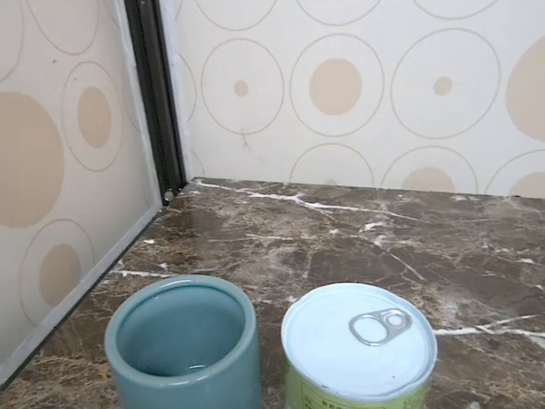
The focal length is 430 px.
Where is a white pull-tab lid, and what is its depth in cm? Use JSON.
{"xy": [358, 383], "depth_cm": 19.1}
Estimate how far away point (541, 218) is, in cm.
39.7
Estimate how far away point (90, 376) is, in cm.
28.9
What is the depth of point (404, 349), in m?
0.204
